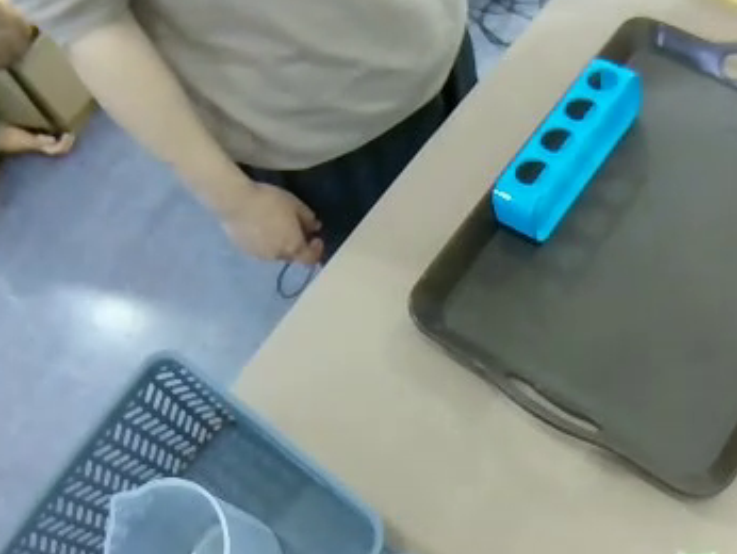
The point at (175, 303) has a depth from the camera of 1.877m.
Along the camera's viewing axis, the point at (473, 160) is 0.701m out.
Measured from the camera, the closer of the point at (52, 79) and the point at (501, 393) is the point at (501, 393).
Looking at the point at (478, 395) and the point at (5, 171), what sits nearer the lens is the point at (478, 395).
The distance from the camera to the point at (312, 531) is 0.569m.
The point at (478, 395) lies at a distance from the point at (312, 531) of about 0.167m.
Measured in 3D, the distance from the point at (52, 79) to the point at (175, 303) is 0.803m.
